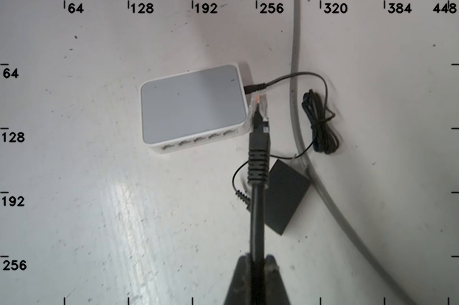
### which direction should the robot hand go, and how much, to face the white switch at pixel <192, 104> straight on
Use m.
0.059 metres left, 0.011 metres up

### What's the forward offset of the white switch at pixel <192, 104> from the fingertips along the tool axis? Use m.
0.152 metres

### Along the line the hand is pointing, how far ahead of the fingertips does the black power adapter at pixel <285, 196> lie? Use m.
0.086 metres

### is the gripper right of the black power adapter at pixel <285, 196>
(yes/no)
no

